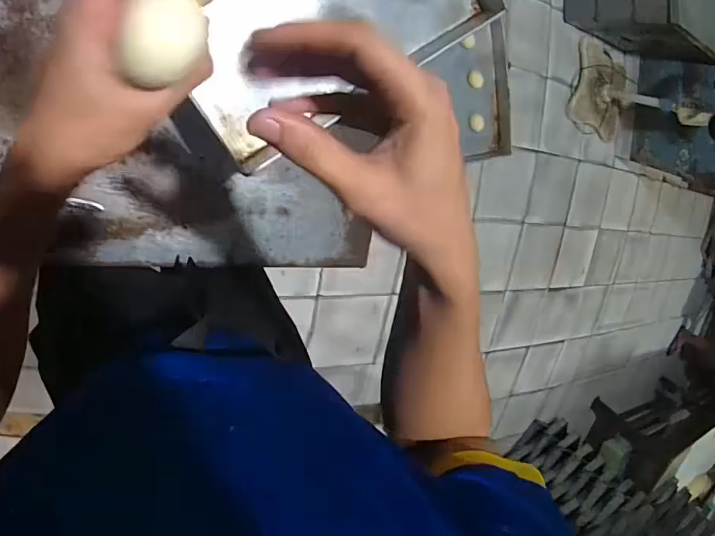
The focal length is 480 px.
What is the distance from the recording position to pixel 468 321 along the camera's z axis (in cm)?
32.1

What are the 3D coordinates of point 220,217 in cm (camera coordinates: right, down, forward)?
(-19.4, -7.2, 66.0)

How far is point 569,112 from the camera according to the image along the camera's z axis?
74.04 inches

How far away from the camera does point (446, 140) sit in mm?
232

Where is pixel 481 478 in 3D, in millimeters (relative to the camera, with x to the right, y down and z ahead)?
(97, 146, 316)

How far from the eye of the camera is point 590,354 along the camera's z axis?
101.13 inches

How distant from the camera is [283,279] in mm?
1589

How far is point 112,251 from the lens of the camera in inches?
23.81

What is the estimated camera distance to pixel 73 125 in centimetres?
19.5

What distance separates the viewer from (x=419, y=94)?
217 millimetres

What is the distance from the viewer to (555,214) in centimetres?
202.0

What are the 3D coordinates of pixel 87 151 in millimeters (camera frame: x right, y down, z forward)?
(-133, -59, 209)
